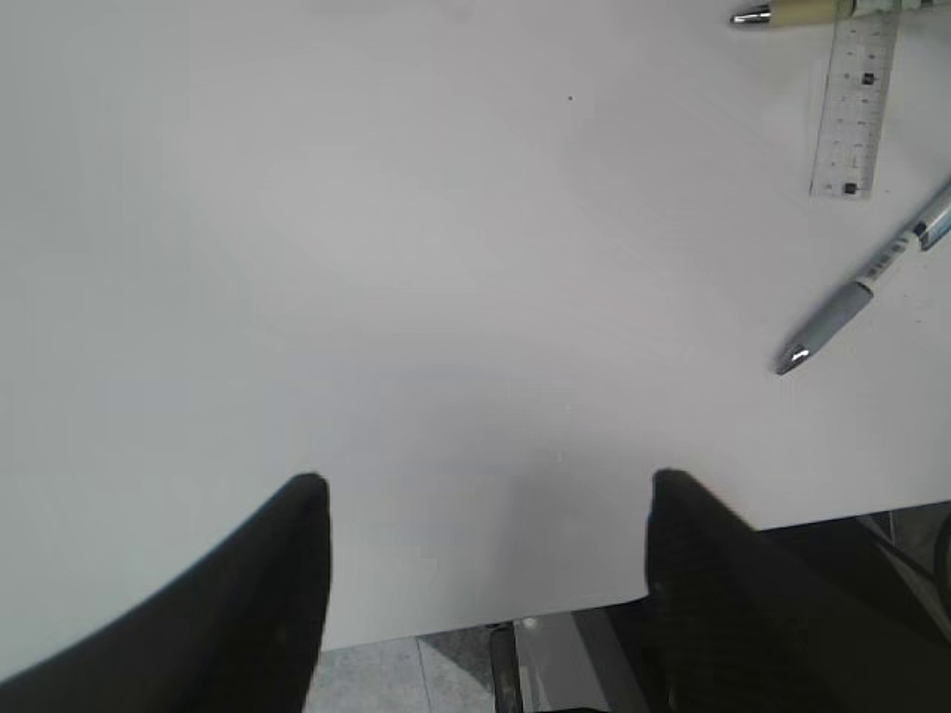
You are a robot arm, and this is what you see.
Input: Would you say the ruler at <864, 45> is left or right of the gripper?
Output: right
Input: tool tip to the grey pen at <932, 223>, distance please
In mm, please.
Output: 319
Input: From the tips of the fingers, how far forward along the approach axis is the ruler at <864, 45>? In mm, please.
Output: 273
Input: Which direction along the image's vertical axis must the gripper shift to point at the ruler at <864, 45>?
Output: up
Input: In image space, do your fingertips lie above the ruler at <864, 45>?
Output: no
